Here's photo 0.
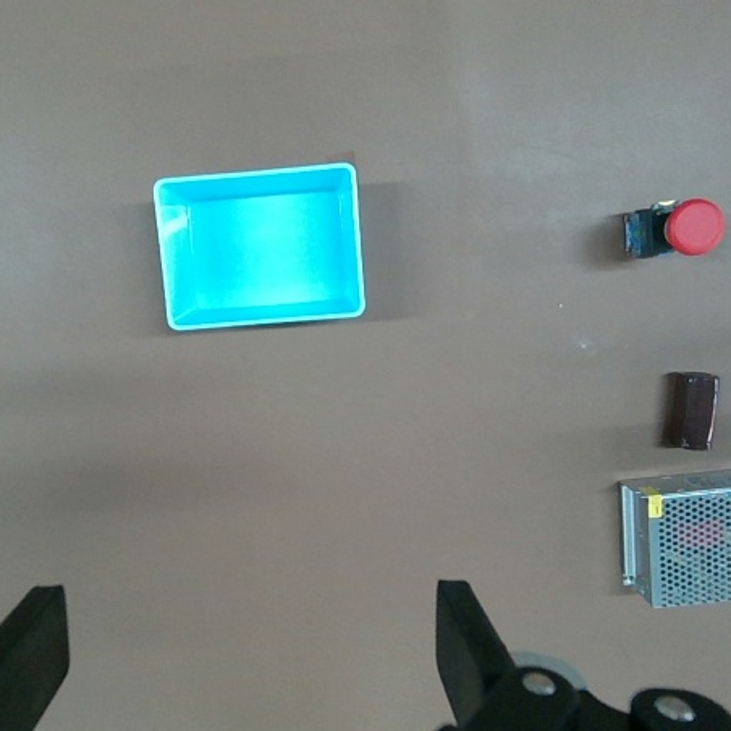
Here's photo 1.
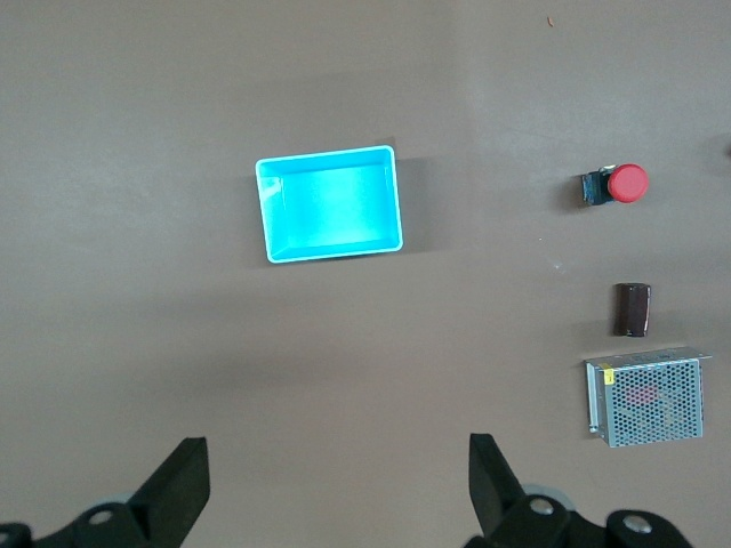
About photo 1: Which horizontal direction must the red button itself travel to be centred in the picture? left
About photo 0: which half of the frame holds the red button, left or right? right
